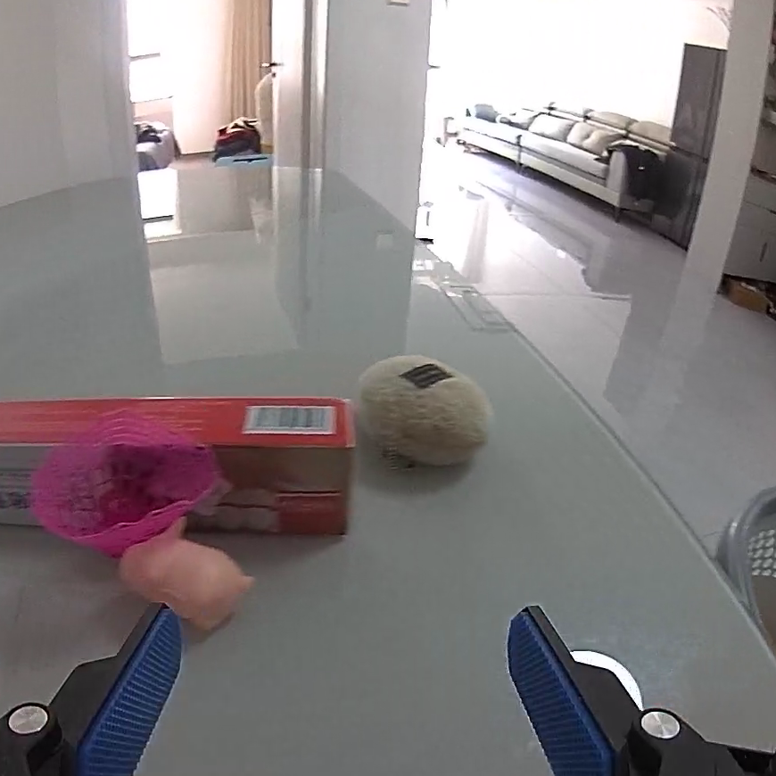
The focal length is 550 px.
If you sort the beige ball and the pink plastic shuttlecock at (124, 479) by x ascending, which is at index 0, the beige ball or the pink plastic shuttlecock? The pink plastic shuttlecock.
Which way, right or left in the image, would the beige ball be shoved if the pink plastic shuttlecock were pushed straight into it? Right.
